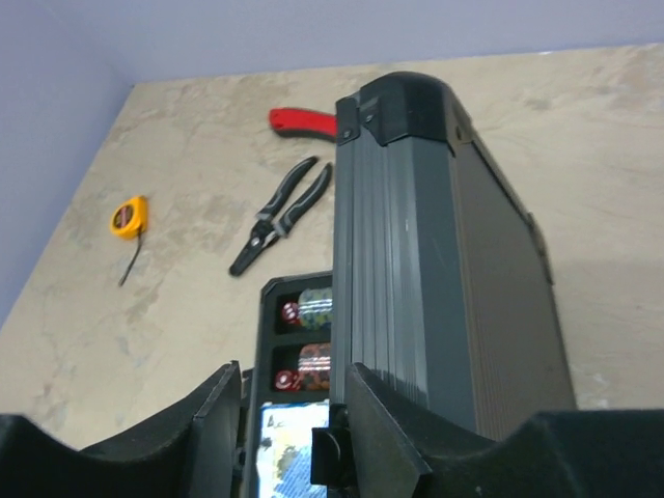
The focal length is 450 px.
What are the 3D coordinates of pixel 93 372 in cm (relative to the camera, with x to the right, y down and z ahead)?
(-31.1, 16.2, 56.3)

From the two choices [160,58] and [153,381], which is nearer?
[153,381]

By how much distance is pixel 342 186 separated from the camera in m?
0.19

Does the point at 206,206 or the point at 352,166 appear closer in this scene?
the point at 352,166

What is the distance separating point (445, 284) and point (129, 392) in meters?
0.49

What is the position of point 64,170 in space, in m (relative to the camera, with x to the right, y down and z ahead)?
(-0.473, -0.139, 0.762)

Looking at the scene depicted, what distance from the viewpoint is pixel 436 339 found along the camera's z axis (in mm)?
144

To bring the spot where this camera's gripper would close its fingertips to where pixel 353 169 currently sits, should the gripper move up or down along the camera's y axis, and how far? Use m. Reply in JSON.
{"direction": "up", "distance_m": 0.071}

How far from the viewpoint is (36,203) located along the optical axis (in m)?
0.73

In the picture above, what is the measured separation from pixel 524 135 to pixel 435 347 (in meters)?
0.39

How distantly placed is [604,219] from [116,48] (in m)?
0.77

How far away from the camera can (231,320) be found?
0.51 metres

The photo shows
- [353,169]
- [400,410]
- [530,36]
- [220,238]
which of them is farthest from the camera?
[220,238]

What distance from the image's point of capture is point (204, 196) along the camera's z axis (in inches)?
24.29

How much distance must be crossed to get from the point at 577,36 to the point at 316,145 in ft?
0.97

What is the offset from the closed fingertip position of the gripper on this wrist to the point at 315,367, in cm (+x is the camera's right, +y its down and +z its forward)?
(-0.1, 6.0, 22.5)

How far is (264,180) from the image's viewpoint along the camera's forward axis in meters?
0.58

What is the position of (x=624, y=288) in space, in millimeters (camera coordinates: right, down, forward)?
(230, 32, 370)

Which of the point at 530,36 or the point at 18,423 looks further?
the point at 530,36

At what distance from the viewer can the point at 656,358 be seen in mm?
343

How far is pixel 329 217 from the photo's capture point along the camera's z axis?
1.694 ft

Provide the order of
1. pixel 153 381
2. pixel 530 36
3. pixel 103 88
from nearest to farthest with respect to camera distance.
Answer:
pixel 530 36, pixel 153 381, pixel 103 88

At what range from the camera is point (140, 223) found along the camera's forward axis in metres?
0.63

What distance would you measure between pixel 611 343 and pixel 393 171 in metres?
0.28

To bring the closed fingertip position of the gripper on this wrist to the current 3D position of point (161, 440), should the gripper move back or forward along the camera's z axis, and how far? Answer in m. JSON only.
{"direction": "back", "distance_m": 0.074}

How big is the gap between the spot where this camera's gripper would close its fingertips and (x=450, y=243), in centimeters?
7.0

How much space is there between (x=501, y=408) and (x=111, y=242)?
0.64 m
